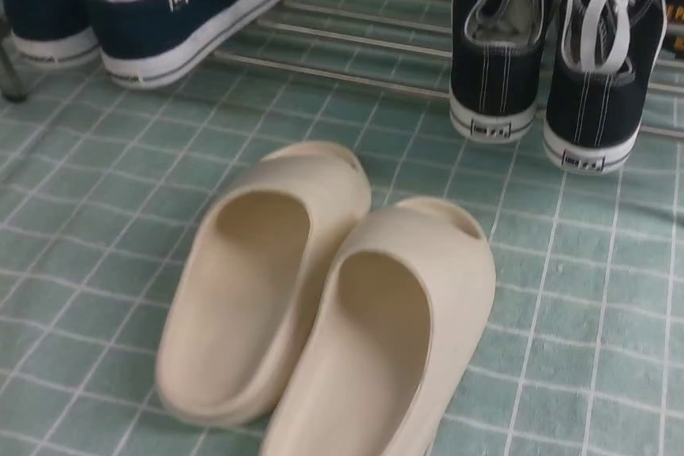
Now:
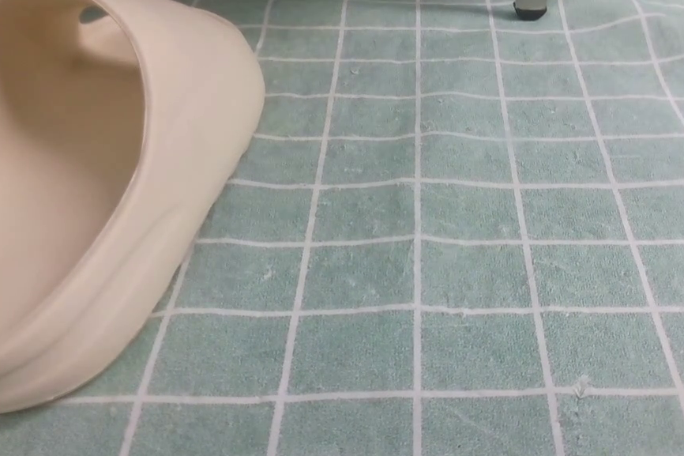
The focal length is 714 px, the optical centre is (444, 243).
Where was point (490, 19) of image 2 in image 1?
[674, 227]
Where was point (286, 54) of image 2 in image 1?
[512, 241]
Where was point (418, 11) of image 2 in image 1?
[616, 210]
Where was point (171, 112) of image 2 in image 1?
[443, 344]
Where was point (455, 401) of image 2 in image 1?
out of view
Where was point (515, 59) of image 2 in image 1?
out of view
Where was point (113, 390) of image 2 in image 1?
out of view
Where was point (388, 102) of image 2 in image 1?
[581, 307]
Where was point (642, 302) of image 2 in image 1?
out of view
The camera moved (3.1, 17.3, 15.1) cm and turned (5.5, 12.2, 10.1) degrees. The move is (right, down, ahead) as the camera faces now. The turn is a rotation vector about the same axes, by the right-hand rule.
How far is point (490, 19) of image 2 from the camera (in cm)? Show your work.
Same point in image 1: (674, 227)
Lens distortion: small
Corrected for the turn = (674, 227) rotated by (-5.5, -12.2, -10.1) degrees = (515, 269)
Parallax in y = 269 − 19 = 250 px
Pixels from centre = 269 − 243 = 26 px
Depth = (focal length × move down − pixels from centre × move ahead) / parallax = (714 × 17.3 − 26 × 15.1) / 250 = (12352.2 − 392.6) / 250 = 11959.6 / 250 = 47.8 cm
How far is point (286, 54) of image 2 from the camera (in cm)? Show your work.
Same point in image 1: (512, 241)
Lens distortion: small
Corrected for the turn = (512, 241) rotated by (-5.5, -12.2, -10.1) degrees = (365, 311)
Parallax in y = 311 − 54 = 257 px
Pixels from centre = 311 − 243 = 68 px
Depth = (focal length × move down − pixels from centre × move ahead) / parallax = (714 × 17.3 − 68 × 15.1) / 257 = (12352.2 − 1026.8) / 257 = 11325.4 / 257 = 44.1 cm
